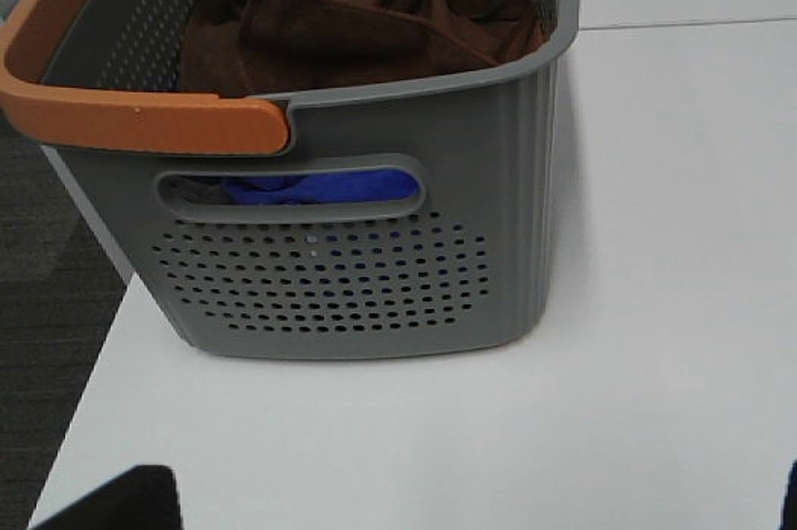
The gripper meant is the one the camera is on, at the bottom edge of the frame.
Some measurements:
Q: Is the dark brown towel seen at x=253, y=41 left or right of the gripper, and by how much? A rough figure will do. Tell me briefly.
A: From here, 0.14 meters to the left.
Q: How should I move — left/right, up/down — so the gripper aims at the orange handle? A rough figure will do. Answer in a sentence.
A: That's 0.17 meters to the left and 0.04 meters up.
Q: Would moving the gripper 0.37 meters in its pointing direction leave it still before the grey basket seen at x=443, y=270?
A: no
Q: Camera view: the blue cloth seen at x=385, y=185 left or right of the gripper? Tell me briefly.
A: Left, no doubt.
Q: Left or right of the gripper: the grey basket? Tell me briefly.
A: Looks like left.
Q: My hand camera: how far up or down to the dark brown towel seen at x=253, y=41 from my aim? A rough figure will do. Tell me briefly.
A: Looks like 0.07 meters up.
